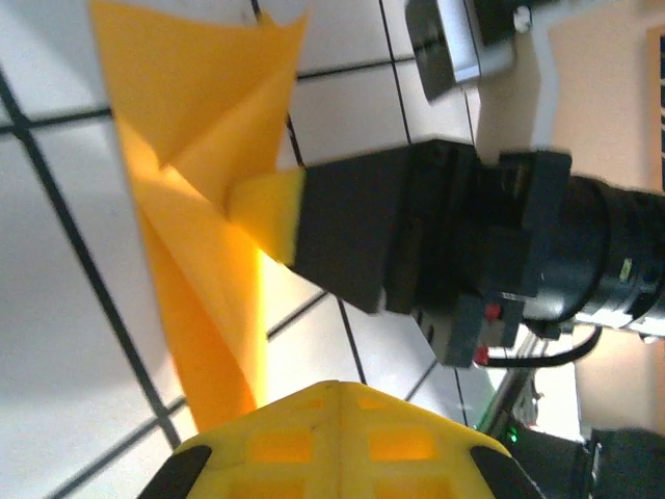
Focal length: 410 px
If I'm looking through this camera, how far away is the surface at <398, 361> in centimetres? 25.6 centimeters.
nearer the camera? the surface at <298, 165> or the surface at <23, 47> The surface at <23, 47>.
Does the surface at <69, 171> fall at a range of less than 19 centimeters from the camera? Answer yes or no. Yes.
